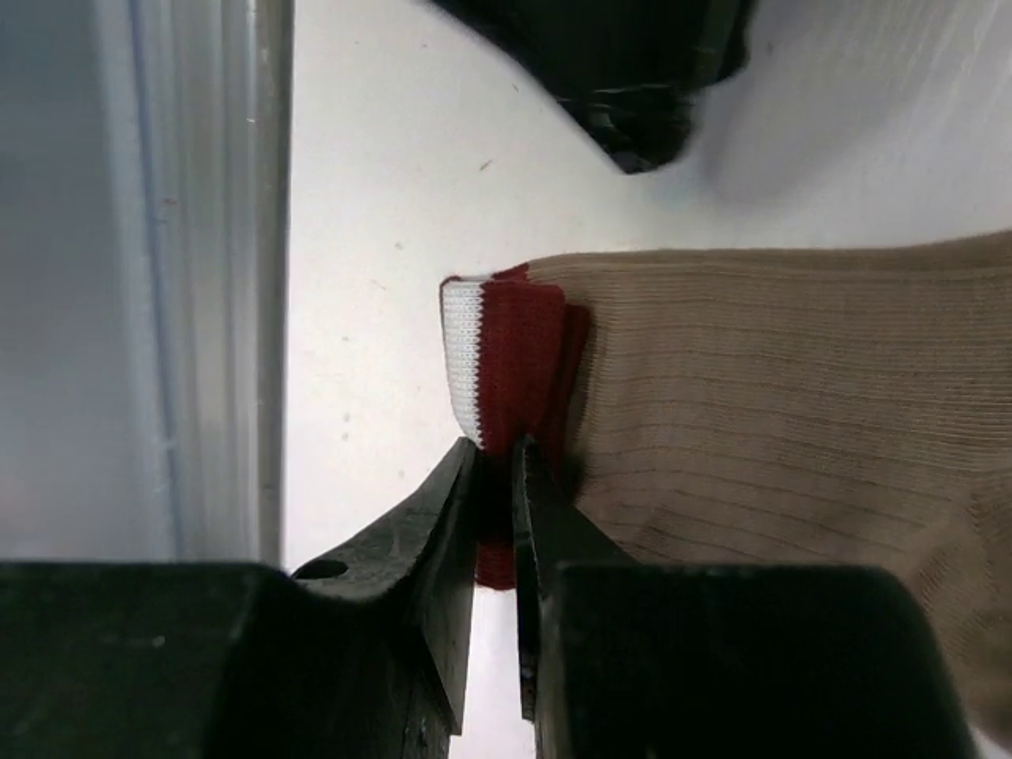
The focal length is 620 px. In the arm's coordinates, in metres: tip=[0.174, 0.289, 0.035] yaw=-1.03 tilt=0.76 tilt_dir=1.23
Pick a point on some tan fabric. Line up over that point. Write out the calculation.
Tan fabric: at (781, 404)
Where the gripper would land: (547, 420)
Offset right in the picture ≈ 0.058 m
Offset up in the picture ≈ 0.017 m
Picture right, in the arm's axes = (cos(yaw), sin(yaw)) = (cos(-1.03), sin(-1.03)) = (0.515, -0.857)
Picture up, in the arm's axes = (-sin(yaw), cos(yaw)) = (0.857, 0.515)
Move = offset right × picture right + offset up × picture up = 0.058 × (0.515, -0.857) + 0.017 × (0.857, 0.515) = (0.044, -0.041) m
New position = tip + move = (0.174, 0.289) + (0.044, -0.041) = (0.218, 0.248) m
Distance to move = √(0.044² + (-0.041)²) = 0.060 m
Already lined up (within 0.02 m)? 0.060 ≥ 0.02, so no
